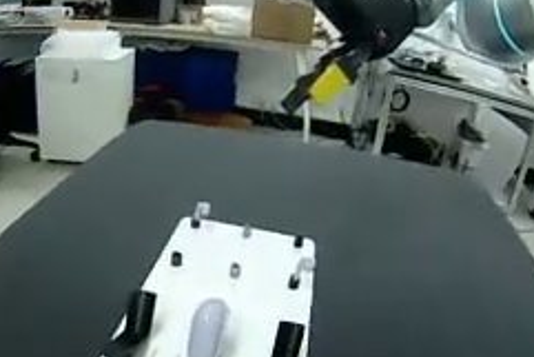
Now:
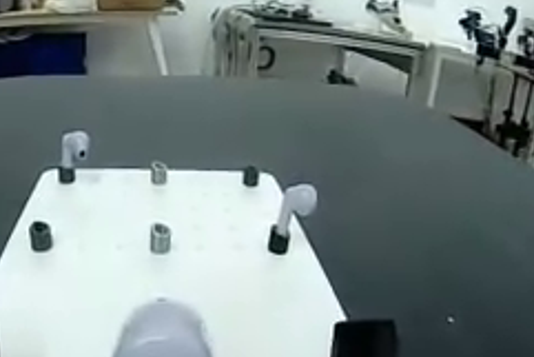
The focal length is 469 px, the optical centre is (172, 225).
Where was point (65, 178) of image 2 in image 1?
[194, 224]
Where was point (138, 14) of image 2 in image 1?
[287, 45]
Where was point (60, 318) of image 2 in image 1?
[179, 299]
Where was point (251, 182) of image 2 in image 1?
[298, 245]
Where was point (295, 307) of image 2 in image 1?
[287, 317]
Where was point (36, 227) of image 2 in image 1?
[175, 254]
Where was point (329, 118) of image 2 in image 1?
[388, 198]
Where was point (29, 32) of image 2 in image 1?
[186, 44]
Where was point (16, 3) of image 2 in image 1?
[176, 16]
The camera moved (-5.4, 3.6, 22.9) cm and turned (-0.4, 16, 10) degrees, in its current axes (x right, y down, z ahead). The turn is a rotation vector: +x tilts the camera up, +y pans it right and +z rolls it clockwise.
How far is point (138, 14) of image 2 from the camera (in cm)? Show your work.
Match in image 1: (287, 45)
Lens distortion: too large to triangulate
Estimated depth ≈ 220.8 cm
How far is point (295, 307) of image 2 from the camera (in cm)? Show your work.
Match in image 1: (287, 317)
Lens distortion: small
Corrected for the turn = (287, 317) rotated by (0.4, -16, -10) degrees = (168, 301)
Disparity in x = 168 - 295 = -127 px
Pixels from centre = 168 - 172 = -4 px
Depth = (focal length * move right - pixels from centre * move ahead) / disparity = (469 * (-5.4) - (-4) * 22.9) / (-127) = (-2532.6 - (-91.6)) / (-127) = -2441 / (-127) = 19.2 cm
